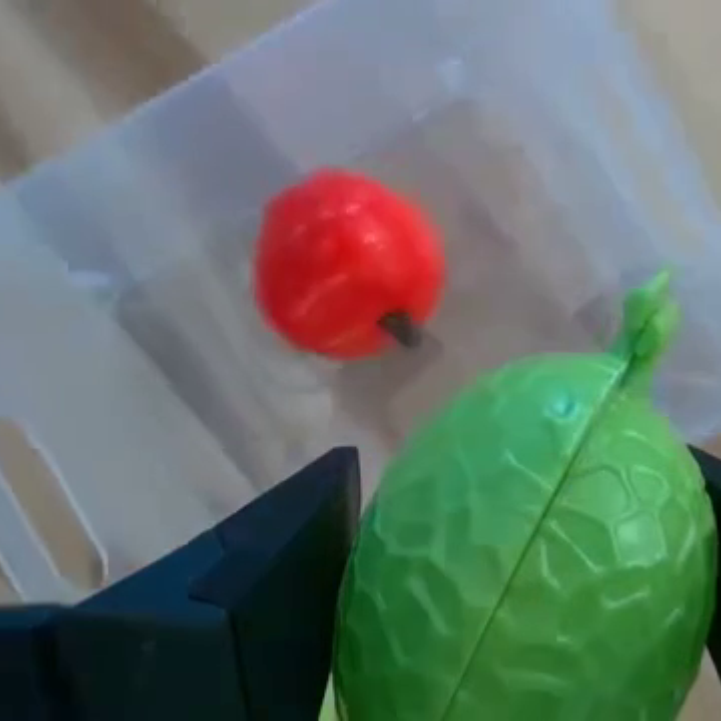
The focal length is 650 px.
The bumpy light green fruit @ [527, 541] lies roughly 1.5 in from the fingertips.
